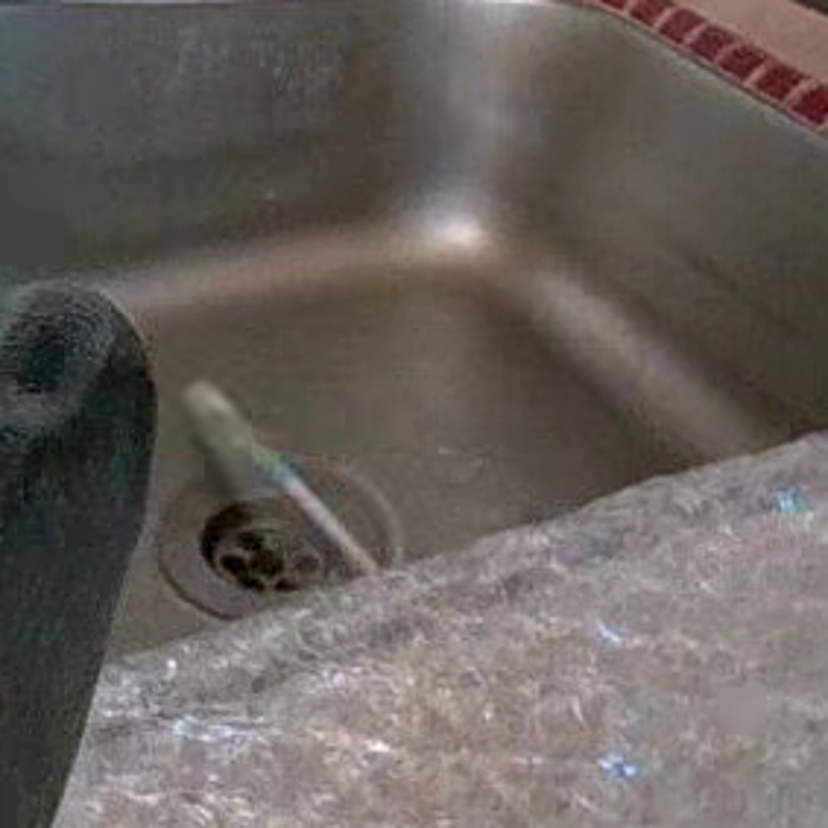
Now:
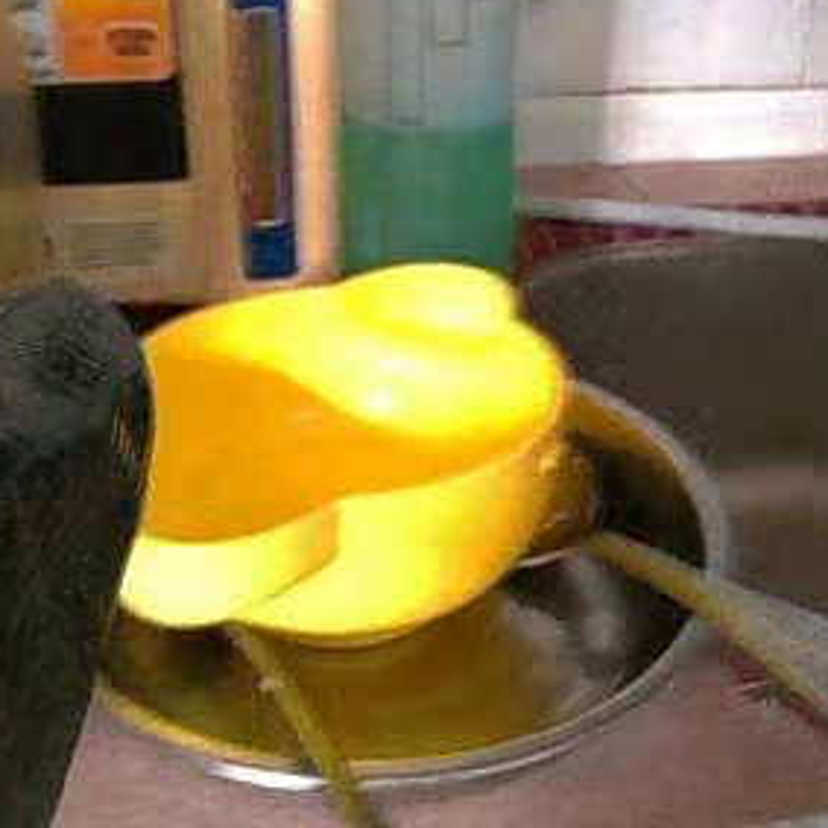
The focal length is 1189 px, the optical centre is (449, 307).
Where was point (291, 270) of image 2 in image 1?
out of view
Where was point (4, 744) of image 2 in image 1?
on the gripper
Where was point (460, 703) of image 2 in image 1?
out of view
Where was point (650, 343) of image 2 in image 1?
out of view
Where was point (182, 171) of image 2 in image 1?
out of view
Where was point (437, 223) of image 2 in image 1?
out of view
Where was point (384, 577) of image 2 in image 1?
out of view
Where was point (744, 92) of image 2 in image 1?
out of view
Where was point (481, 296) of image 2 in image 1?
out of view
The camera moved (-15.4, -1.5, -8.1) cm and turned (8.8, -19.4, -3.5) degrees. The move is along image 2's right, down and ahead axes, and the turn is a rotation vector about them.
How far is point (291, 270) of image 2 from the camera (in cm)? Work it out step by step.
Same point in image 1: out of view, so can't triangulate
Estimated depth ≈ 39.5 cm
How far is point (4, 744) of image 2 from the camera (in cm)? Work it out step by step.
Same point in image 1: it moves with the camera, so can't triangulate
Estimated depth ≈ 7.1 cm
